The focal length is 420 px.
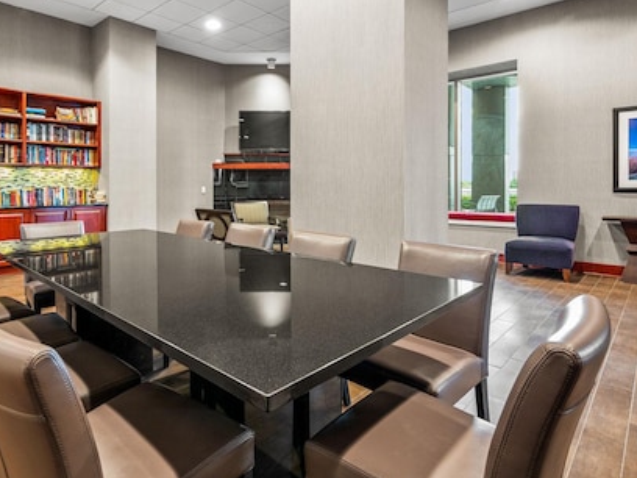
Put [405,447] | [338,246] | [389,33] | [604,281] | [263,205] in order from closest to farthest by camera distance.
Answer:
1. [405,447]
2. [338,246]
3. [389,33]
4. [604,281]
5. [263,205]

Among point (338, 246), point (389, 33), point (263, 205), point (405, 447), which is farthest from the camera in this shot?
point (263, 205)

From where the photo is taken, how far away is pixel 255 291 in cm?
145

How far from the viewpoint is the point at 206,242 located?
2.47m

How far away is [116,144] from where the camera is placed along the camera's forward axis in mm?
5633

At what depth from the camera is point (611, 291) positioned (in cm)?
506

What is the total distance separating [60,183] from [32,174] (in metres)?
0.39

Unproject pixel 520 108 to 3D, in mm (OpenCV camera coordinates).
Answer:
(2767, -1854, 6205)

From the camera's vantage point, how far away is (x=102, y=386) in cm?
134

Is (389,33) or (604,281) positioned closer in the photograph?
(389,33)

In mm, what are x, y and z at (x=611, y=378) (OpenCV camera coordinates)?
(1707, 809, 2866)

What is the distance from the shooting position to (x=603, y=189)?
19.1 feet

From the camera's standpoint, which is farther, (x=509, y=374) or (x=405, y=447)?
(x=509, y=374)

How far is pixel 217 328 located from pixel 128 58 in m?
5.91

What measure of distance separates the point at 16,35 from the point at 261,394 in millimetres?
6452

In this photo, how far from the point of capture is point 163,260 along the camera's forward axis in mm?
1940

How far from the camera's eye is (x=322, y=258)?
6.99 feet

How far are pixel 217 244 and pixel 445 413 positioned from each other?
61.3 inches

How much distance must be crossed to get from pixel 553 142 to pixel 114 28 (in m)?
6.22

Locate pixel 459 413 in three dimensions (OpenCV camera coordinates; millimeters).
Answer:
(384, 482, 1308)

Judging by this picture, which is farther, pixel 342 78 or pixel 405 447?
pixel 342 78

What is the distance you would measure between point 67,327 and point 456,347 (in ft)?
5.55

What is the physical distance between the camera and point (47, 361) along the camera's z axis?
0.67m
